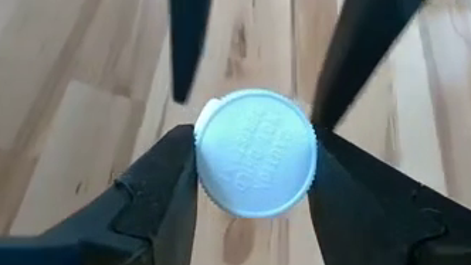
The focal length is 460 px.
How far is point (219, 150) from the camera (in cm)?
9.2
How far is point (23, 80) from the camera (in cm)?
23.9
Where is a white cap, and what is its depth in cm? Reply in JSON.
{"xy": [257, 145], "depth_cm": 9.2}
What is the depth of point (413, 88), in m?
0.364
